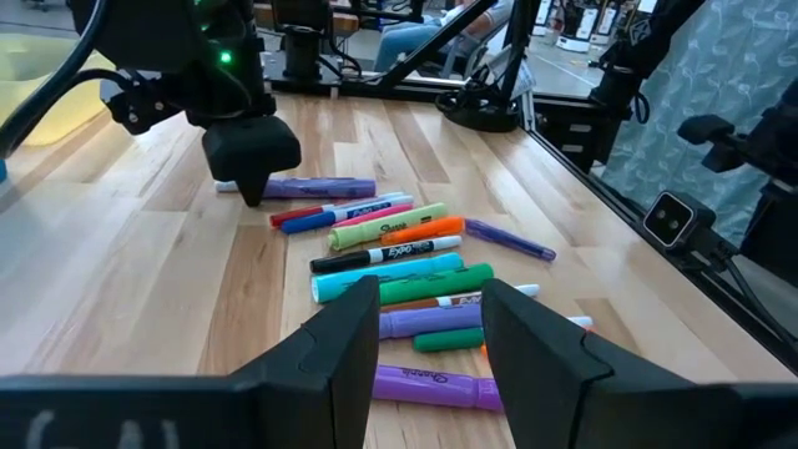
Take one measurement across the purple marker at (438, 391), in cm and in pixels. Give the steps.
Real size ≈ 1.7 cm
Opposite edges: (437, 405), (440, 374)
Size in pixels = √((440 - 437)² + (405 - 374)²) = 31 px
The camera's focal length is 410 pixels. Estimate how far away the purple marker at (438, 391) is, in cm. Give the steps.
Distance = focal length × real size / size in pixels = 410 × 1.7 / 31 = 22.5 cm
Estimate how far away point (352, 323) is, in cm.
7.5
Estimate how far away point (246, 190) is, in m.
0.361
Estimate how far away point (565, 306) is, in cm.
32.4
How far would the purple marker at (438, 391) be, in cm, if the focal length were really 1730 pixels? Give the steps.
Distance = focal length × real size / size in pixels = 1730 × 1.7 / 31 = 94.9 cm
